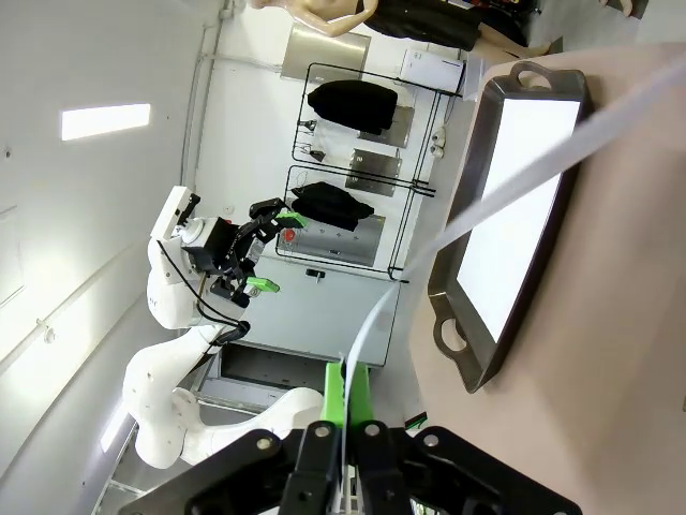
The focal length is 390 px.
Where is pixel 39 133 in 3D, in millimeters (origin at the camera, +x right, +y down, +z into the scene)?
(-1686, -744, 1551)

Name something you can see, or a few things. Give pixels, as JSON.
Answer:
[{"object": "sheet", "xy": [515, 182]}]

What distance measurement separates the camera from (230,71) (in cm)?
368.5

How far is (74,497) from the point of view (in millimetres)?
2080

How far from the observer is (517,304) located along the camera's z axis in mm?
382

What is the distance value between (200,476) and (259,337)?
5.20m

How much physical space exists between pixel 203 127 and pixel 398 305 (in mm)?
3085

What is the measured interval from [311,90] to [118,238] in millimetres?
2407

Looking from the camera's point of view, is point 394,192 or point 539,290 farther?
point 394,192

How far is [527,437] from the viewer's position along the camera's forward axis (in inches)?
13.48

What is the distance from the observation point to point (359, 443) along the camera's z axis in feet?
0.32

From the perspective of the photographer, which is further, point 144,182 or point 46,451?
point 144,182

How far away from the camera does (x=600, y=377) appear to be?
26.2 centimetres

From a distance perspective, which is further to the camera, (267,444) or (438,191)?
(438,191)

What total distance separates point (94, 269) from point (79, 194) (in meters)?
0.62

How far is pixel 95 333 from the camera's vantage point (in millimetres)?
2494

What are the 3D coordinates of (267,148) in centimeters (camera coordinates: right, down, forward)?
(-84.8, -130.3, 400.5)

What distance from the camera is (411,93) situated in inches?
147.27
